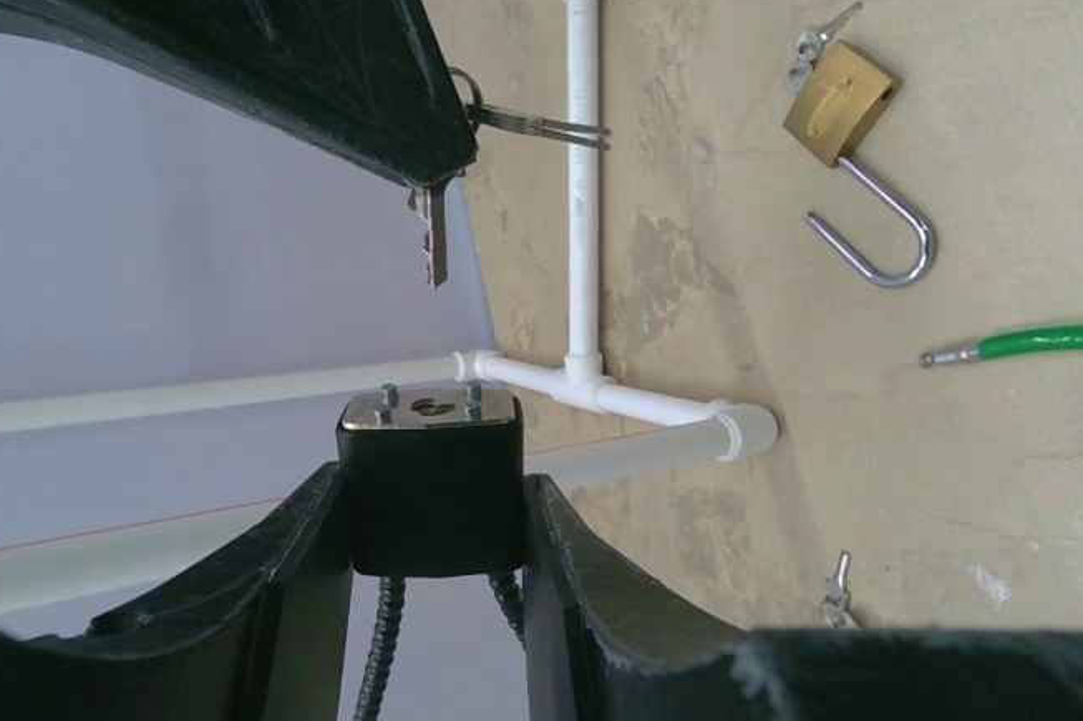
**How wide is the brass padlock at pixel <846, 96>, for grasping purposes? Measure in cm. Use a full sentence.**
The real width of the brass padlock at pixel <846, 96> is roughly 4.5 cm.

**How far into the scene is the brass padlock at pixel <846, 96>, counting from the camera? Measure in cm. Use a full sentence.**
Measured from the camera, the brass padlock at pixel <846, 96> is 40.4 cm away.

